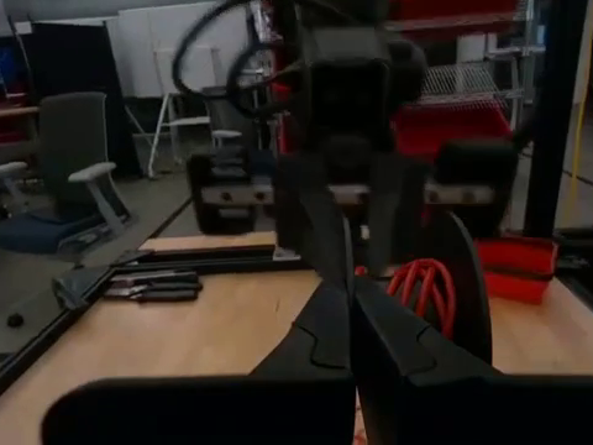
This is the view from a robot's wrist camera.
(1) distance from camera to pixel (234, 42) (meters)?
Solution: 4.484 m, roughly.
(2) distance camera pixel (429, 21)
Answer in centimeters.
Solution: Depth: 173.1 cm.
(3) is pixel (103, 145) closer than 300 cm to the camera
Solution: yep
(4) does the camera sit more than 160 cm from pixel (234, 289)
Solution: nope
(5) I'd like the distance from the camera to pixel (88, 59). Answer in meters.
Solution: Roughly 3.898 m from the viewpoint.
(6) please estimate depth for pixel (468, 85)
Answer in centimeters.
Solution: It's roughly 209.0 cm from the lens.
